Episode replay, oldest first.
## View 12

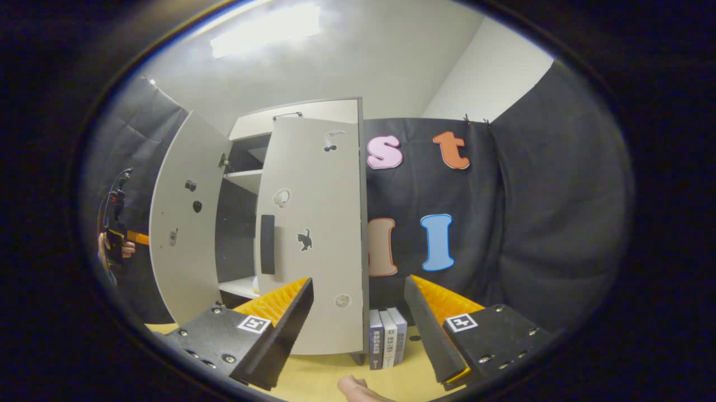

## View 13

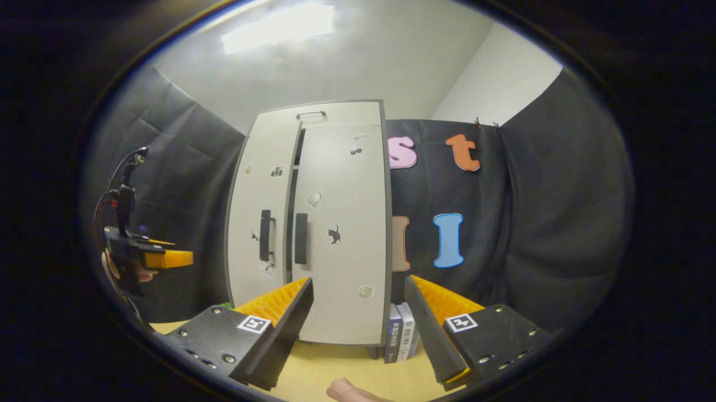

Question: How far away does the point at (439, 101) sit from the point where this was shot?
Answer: 193.3cm

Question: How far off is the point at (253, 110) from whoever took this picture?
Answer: 181.6cm

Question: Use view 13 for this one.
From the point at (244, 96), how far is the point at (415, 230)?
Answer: 248.3cm

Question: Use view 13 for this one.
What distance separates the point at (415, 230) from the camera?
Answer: 86.5cm

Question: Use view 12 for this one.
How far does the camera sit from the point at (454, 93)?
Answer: 138.8cm

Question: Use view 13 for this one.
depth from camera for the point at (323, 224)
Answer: 47.6cm

